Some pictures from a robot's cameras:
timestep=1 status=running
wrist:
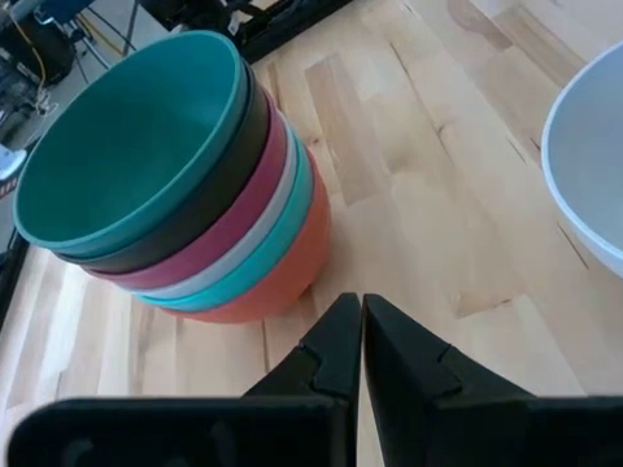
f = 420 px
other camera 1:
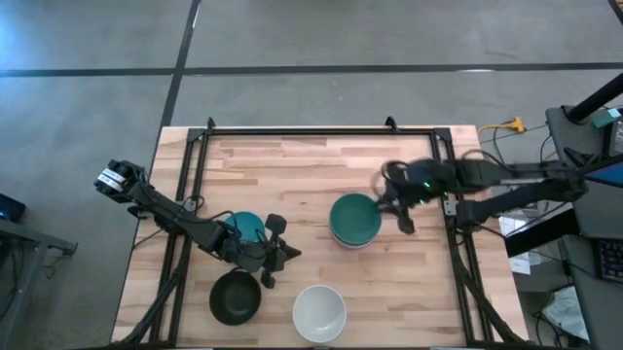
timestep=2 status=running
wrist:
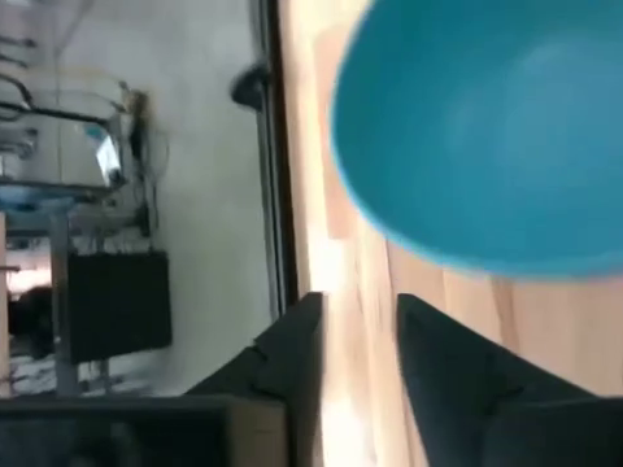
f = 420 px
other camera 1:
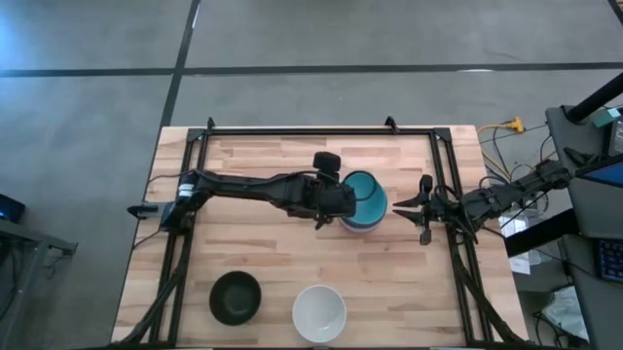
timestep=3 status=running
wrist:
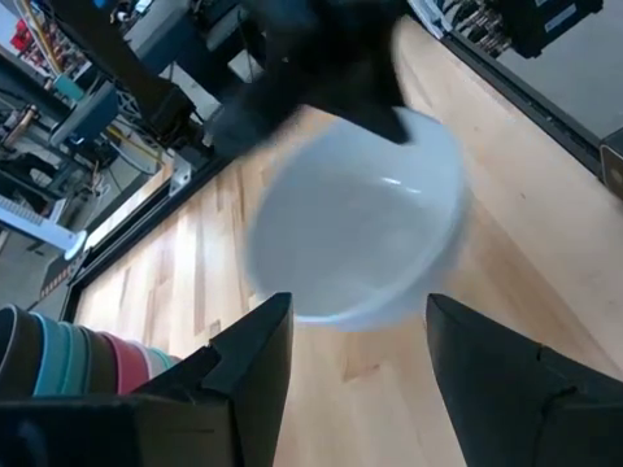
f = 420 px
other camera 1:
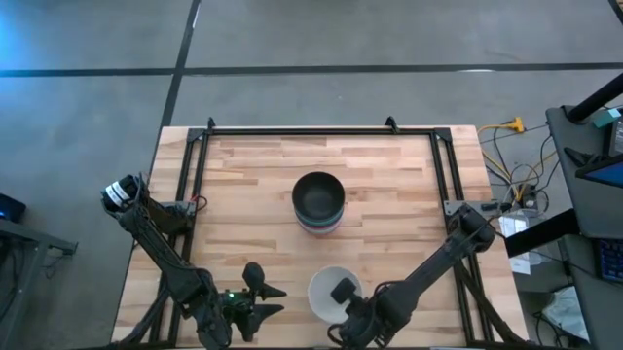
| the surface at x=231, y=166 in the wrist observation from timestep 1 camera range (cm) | 20.4 |
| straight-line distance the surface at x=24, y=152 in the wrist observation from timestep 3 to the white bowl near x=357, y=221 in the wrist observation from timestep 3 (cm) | 475.2 |
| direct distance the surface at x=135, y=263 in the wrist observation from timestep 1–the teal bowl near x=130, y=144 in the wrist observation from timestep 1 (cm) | 11.8 |
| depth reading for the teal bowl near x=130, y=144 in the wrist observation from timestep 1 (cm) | 29.1 |
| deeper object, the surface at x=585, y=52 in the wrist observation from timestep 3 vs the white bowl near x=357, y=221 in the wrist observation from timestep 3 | surface at x=585, y=52 in the wrist observation from timestep 3 |
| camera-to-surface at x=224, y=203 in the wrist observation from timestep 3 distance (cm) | 60.0 |
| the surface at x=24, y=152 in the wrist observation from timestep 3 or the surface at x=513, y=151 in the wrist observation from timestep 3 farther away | surface at x=24, y=152 in the wrist observation from timestep 3 |
